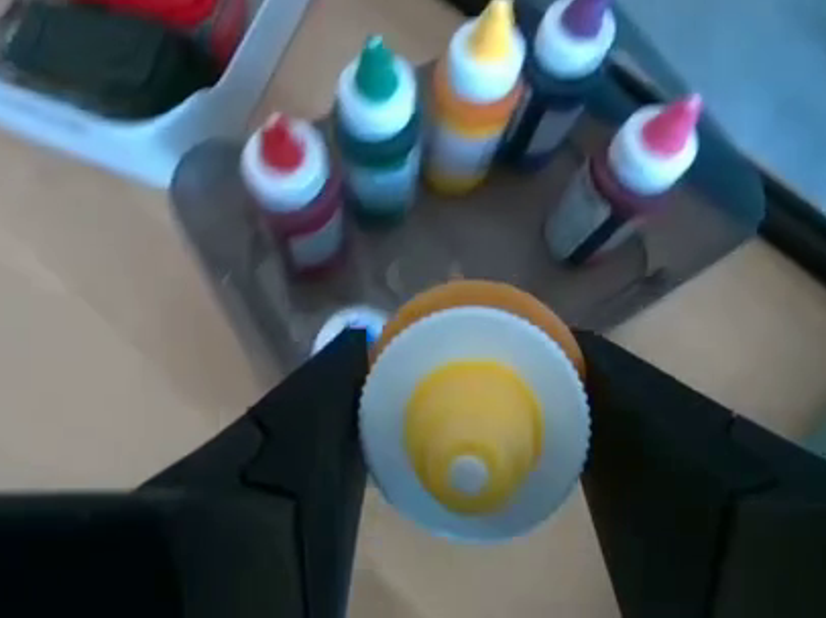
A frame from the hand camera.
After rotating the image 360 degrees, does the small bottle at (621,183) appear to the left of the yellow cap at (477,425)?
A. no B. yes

A

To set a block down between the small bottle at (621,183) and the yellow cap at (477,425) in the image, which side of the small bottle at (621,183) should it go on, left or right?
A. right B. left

B

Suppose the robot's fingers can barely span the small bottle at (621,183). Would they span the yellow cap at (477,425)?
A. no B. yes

B

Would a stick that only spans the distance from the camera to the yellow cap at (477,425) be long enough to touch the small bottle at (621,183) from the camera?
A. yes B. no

B

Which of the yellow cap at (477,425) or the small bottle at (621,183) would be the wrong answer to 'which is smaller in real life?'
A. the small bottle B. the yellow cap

A

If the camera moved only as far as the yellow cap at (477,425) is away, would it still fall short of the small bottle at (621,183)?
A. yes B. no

A

